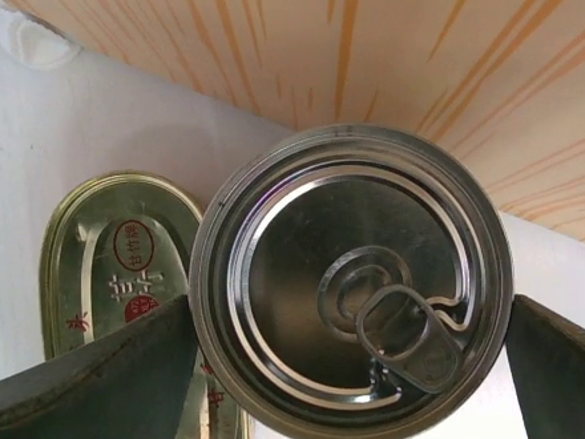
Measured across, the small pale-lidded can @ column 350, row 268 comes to 8.1 cm.
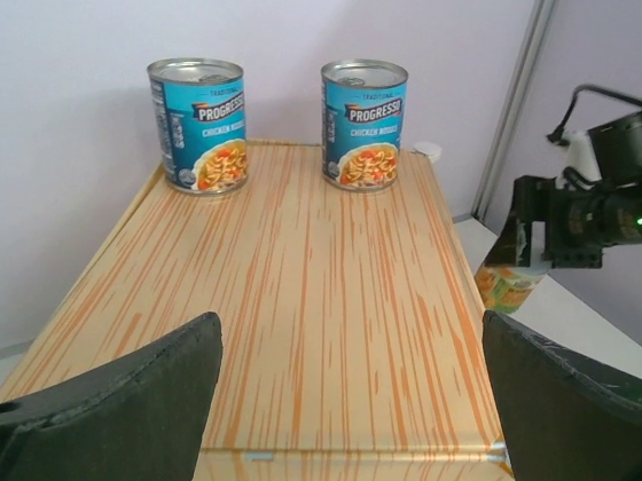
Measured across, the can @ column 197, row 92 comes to 7.9 cm.
